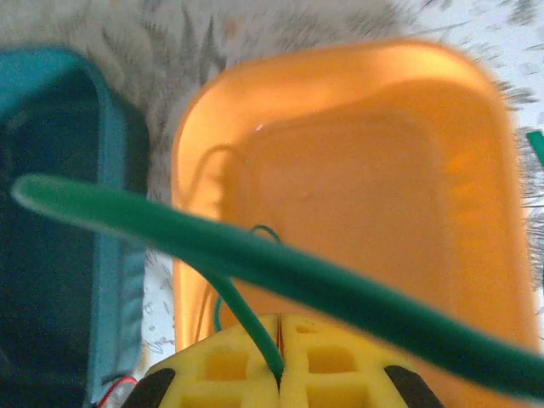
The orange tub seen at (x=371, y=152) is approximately 15.8 centimeters in width.
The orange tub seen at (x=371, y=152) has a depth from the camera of 21.4 centimeters.
